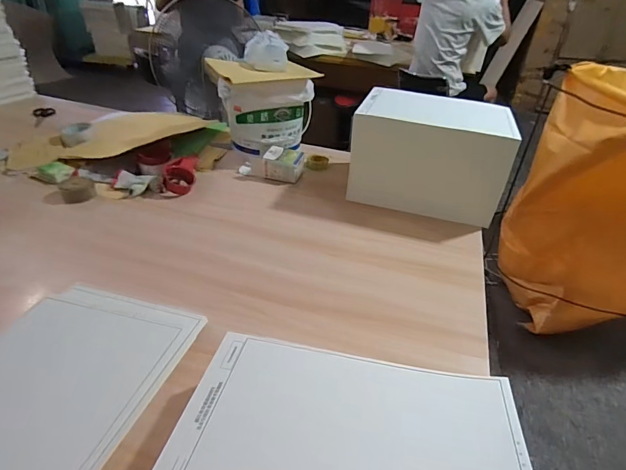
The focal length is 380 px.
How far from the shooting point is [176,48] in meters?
2.261

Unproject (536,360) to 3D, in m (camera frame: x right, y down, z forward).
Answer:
(0.902, 0.502, 1.472)

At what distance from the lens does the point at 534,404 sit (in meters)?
1.351

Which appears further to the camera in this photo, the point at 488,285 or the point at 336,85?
the point at 336,85

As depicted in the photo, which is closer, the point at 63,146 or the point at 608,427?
the point at 63,146

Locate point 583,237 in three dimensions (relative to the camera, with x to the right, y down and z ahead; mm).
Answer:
(1122, 7, 1497)

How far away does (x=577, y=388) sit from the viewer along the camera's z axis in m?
1.393

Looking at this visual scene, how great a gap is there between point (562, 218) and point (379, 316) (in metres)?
1.228

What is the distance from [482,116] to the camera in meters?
0.897

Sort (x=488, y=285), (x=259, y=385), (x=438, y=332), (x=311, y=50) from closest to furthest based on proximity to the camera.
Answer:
(x=259, y=385) < (x=438, y=332) < (x=488, y=285) < (x=311, y=50)

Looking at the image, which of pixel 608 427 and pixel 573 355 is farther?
pixel 573 355

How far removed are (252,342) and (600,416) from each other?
1475 millimetres

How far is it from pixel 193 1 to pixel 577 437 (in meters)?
2.659

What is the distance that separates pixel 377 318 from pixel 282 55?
0.764 m

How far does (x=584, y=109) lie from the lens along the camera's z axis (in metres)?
1.363

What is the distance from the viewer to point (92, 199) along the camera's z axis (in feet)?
3.071

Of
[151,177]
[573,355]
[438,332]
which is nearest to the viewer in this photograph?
[438,332]

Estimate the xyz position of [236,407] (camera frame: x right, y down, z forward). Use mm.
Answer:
(-89, 203, 458)

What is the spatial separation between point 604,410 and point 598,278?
0.519 metres

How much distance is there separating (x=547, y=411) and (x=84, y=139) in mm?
1761

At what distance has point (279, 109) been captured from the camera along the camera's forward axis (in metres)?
1.052

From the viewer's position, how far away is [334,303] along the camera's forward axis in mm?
753

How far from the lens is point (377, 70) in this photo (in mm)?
2342
